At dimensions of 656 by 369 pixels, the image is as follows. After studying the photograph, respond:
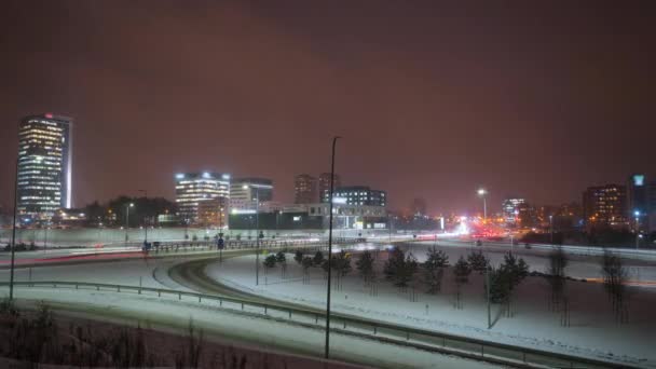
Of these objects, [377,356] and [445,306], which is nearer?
[377,356]

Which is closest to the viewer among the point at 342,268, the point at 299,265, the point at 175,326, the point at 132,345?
the point at 132,345

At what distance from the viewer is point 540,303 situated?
1222 inches

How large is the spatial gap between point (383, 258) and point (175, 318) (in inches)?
1685

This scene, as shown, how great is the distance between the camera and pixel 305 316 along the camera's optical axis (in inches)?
1045

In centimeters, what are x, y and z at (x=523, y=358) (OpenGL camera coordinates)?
(754, -671, -1780)

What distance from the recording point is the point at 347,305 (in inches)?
1209

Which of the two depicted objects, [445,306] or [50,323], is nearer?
[50,323]

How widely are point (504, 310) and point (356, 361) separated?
15.3m

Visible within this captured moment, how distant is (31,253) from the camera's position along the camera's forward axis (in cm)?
6662

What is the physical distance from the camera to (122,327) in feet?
69.3

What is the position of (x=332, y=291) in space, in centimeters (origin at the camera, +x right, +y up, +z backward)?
(39, -857, -3688)

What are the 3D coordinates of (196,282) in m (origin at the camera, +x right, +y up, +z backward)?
(-11.23, -8.37, -39.59)

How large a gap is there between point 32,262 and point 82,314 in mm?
34914

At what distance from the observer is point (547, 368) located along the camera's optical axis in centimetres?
1708

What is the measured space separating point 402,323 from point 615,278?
50.6ft

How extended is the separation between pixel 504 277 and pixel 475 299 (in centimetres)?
312

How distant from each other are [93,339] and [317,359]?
26.5 ft

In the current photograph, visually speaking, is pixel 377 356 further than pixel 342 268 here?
No

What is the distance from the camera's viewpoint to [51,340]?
1370cm

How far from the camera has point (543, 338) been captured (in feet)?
74.4

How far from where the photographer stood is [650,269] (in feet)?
173

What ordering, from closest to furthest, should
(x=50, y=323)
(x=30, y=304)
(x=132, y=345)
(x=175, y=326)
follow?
(x=132, y=345), (x=50, y=323), (x=175, y=326), (x=30, y=304)
